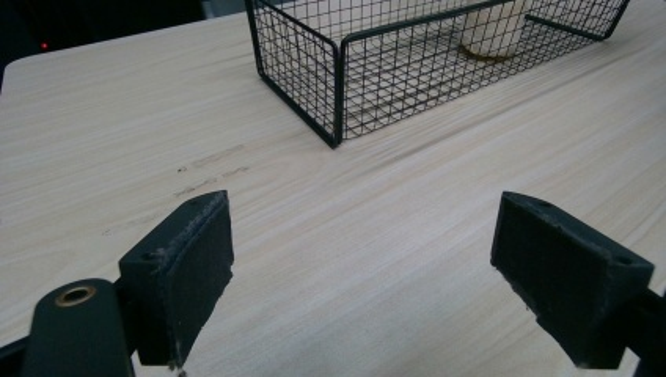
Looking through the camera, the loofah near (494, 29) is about 13.6 in away.
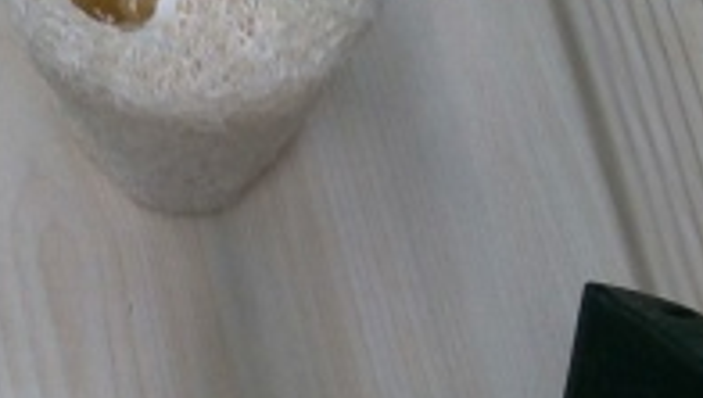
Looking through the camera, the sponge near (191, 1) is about 4.5 in away.
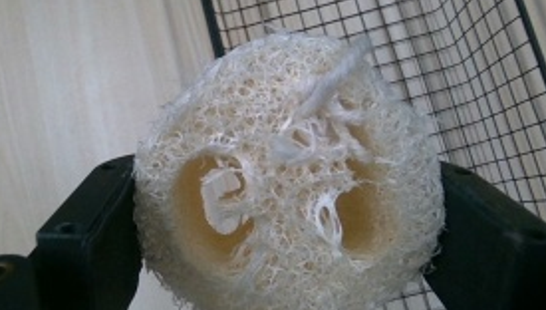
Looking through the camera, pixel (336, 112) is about 2.9 in away.
